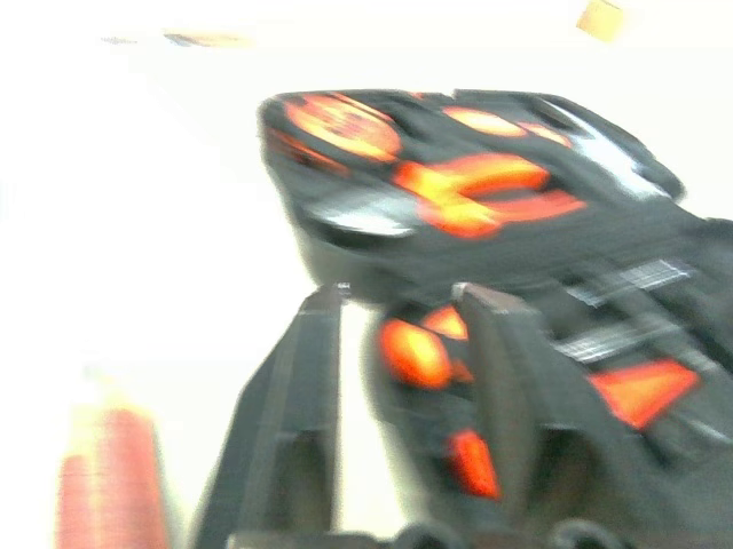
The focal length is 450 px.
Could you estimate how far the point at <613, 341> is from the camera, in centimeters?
18.4 cm
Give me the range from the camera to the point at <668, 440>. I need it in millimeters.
150 mm
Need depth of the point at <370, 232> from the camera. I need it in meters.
0.190 m
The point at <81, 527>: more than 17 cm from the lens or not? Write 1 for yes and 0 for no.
0
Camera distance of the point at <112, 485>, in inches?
4.0 in
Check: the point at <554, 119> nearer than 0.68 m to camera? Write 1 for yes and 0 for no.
1
